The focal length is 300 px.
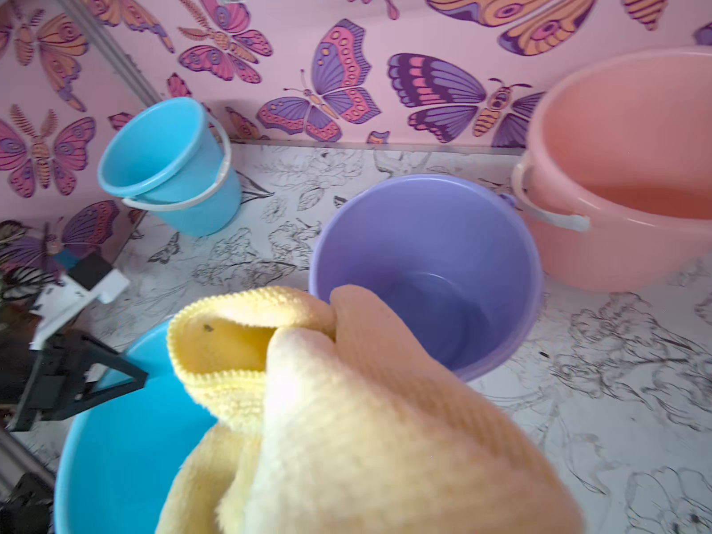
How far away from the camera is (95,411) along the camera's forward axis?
0.29 m

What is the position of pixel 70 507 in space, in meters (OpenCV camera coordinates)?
(-0.254, 0.200, 0.249)

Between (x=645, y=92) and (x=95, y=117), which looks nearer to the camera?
(x=645, y=92)

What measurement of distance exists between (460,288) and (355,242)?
0.17 m

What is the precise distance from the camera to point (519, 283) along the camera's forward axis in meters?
0.29

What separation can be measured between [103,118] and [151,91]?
13.5cm

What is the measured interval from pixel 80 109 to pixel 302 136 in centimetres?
48.7

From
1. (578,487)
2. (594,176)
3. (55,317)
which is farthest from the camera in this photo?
(594,176)

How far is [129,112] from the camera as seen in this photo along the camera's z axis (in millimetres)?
693

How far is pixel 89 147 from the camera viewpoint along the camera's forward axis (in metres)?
0.63

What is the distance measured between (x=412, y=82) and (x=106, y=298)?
0.53 meters

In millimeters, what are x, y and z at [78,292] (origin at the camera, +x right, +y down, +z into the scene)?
(-268, 23, 267)

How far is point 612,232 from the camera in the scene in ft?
0.95

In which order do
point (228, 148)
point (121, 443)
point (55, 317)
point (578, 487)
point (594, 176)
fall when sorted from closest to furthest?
point (55, 317) → point (121, 443) → point (578, 487) → point (594, 176) → point (228, 148)

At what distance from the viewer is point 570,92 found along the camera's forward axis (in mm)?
342

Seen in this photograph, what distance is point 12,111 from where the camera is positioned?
1.660 feet

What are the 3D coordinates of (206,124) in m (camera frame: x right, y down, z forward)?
(-0.257, -0.227, 0.491)

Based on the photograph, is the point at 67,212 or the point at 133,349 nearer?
the point at 133,349

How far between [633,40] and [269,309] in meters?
0.55

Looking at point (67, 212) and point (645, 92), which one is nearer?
point (645, 92)

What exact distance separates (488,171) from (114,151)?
674mm

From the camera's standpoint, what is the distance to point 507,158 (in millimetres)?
542

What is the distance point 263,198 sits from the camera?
629mm
